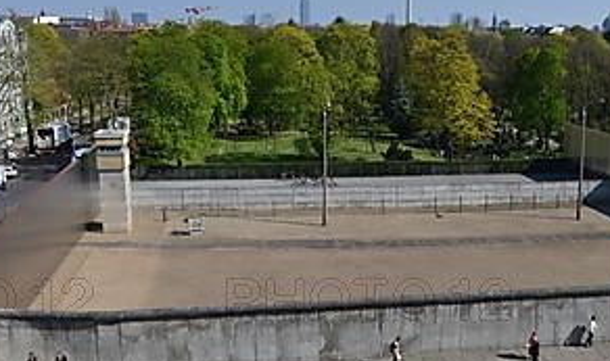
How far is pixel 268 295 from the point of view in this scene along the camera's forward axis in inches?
1074

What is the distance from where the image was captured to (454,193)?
4210 cm

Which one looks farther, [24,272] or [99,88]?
[99,88]

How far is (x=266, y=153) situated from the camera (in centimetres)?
5758

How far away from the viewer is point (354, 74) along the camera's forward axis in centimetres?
6058

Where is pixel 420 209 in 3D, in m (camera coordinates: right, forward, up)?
(6.56, 41.94, -1.67)

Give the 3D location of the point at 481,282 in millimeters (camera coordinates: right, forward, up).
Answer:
(6860, 28625, -4005)

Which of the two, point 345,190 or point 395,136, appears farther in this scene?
point 395,136

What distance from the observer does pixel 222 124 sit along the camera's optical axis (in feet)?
207

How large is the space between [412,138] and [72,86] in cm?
2934

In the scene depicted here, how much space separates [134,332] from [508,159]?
3588 centimetres

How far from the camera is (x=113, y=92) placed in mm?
72405

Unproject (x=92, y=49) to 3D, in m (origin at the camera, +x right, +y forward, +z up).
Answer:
(-18.28, 69.17, 11.64)

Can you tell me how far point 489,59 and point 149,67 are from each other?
38168mm

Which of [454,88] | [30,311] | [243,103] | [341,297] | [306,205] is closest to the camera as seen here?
[30,311]

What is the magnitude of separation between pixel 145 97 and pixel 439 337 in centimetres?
2893

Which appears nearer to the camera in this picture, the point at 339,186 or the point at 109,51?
the point at 339,186

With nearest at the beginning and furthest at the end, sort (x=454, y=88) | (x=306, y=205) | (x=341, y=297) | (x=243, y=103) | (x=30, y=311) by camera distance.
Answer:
(x=30, y=311), (x=341, y=297), (x=306, y=205), (x=454, y=88), (x=243, y=103)

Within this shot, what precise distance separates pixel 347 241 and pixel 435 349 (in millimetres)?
12950

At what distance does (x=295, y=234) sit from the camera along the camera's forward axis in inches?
1439

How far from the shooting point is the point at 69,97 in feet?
227

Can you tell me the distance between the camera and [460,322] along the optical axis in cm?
2230

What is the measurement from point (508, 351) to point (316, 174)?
84.3ft
